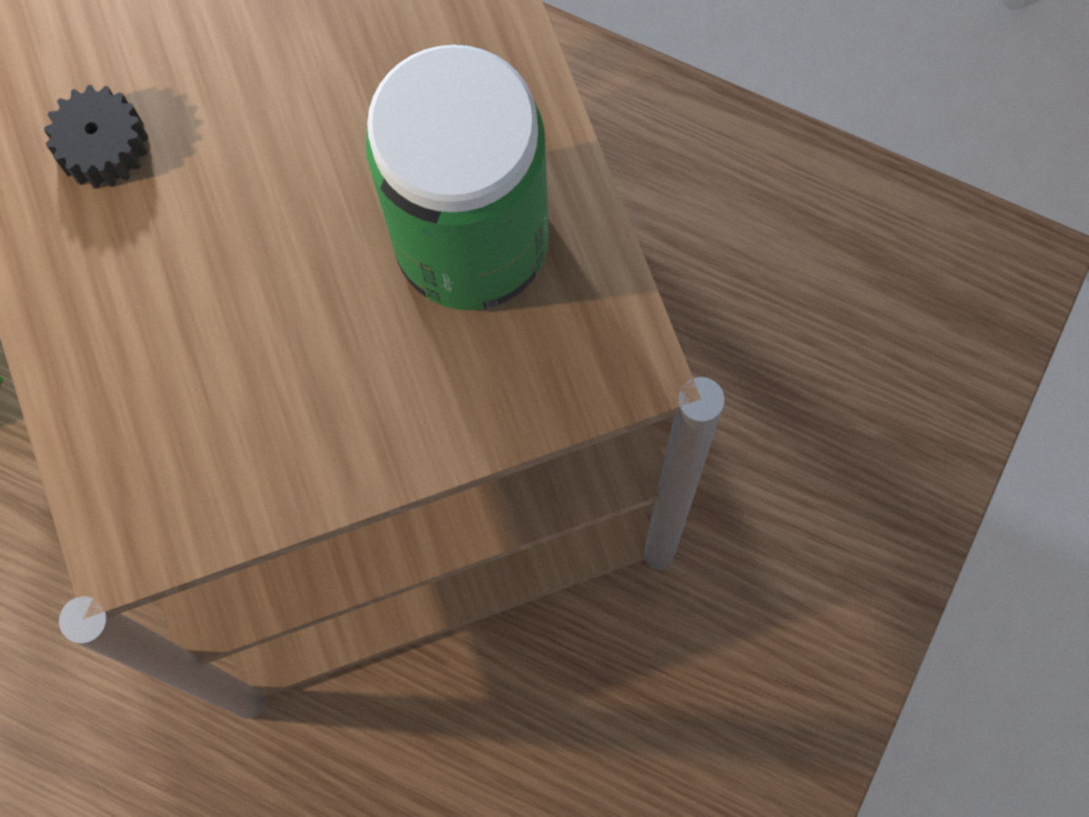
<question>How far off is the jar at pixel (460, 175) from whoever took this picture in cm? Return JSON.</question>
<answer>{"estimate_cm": 66.6}</answer>
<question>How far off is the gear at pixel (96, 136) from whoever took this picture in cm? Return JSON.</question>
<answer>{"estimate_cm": 79.7}</answer>
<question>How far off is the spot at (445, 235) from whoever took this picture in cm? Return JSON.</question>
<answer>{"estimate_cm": 69.4}</answer>
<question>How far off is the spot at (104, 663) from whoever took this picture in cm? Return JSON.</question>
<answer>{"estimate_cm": 115.9}</answer>
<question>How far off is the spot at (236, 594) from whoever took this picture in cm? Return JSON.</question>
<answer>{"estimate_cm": 95.8}</answer>
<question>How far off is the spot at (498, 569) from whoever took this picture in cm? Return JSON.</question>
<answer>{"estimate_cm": 115.7}</answer>
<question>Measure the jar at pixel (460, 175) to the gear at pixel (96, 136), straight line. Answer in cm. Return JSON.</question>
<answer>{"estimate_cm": 22.2}</answer>
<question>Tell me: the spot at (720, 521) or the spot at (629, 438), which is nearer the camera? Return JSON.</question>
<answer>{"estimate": "spot at (629, 438)"}</answer>
